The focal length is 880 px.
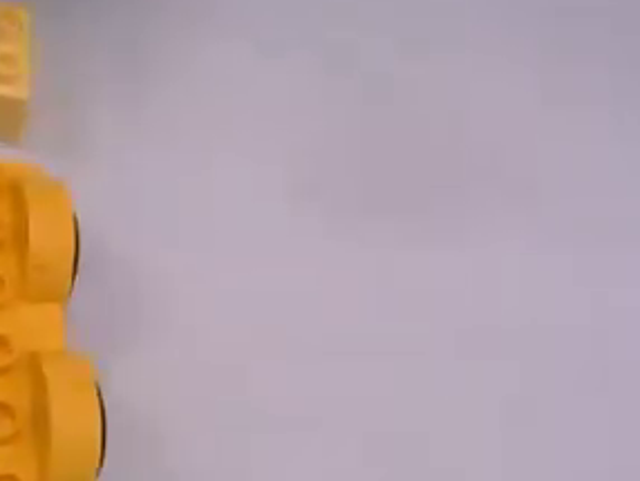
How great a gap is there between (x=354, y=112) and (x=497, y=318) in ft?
0.30

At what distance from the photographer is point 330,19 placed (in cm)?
35.9

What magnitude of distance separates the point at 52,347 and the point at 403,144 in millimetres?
181

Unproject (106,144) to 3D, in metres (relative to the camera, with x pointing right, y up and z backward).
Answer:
(-0.065, 0.029, -0.264)

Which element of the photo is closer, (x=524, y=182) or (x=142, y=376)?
(x=142, y=376)

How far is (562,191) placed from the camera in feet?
1.22

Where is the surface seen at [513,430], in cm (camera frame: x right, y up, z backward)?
(6.0, -6.0, -28.6)

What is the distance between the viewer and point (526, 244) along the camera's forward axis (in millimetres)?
341

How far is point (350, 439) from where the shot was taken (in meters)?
0.25

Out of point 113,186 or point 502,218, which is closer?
point 113,186

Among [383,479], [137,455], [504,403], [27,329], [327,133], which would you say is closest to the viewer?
[27,329]

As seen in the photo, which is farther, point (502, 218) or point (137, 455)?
point (502, 218)

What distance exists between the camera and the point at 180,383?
23.2cm

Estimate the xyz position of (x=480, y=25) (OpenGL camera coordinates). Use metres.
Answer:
(0.069, 0.095, -0.412)

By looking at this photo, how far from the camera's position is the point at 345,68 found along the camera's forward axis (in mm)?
346

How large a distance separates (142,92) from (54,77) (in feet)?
0.10

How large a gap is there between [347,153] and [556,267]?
3.58 inches

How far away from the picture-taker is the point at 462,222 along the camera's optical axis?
0.33m

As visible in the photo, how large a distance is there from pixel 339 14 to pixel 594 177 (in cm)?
12.7

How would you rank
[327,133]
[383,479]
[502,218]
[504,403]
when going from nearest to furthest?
[383,479]
[504,403]
[327,133]
[502,218]

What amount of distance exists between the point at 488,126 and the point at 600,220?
0.193 feet

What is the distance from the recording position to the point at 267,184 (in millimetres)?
290

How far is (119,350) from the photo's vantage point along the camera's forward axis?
0.23m
